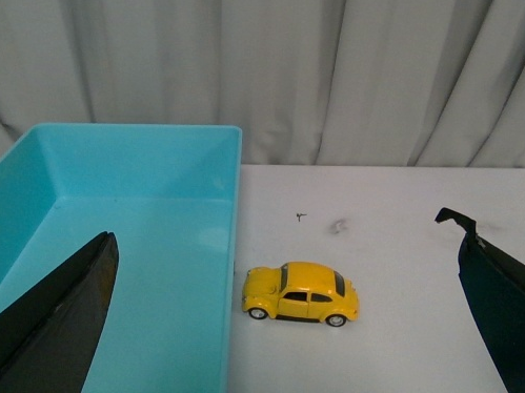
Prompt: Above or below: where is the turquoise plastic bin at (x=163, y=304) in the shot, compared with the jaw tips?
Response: below

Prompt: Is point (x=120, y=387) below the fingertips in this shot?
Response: yes

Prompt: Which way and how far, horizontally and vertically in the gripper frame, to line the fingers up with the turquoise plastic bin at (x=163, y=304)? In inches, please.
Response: 3 to the left and 10 down

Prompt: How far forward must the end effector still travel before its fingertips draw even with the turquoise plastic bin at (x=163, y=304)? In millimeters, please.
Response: 185

